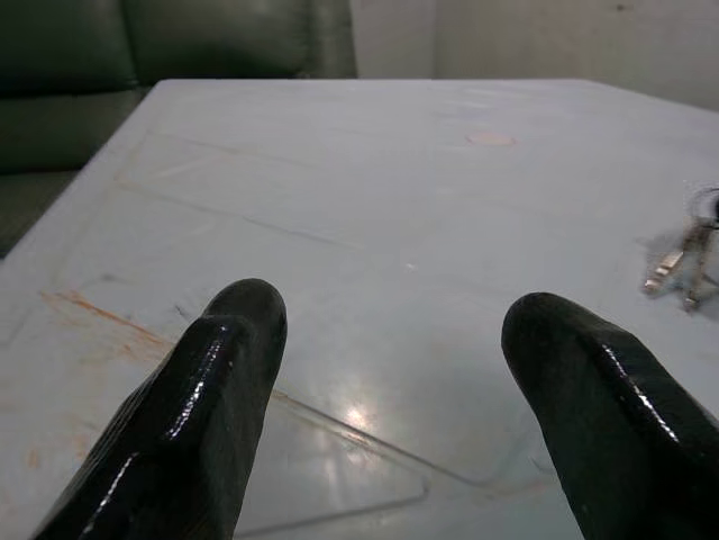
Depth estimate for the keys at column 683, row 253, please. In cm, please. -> Estimated at 27.3cm.
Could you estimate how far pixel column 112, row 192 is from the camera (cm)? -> Roughly 35.2cm.
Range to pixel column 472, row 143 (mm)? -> Roughly 477mm from the viewpoint.
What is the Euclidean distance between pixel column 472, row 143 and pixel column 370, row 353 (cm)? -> approx 34.2cm
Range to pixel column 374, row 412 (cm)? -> The depth is 16.9cm.
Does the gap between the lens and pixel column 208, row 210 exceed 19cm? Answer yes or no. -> Yes.
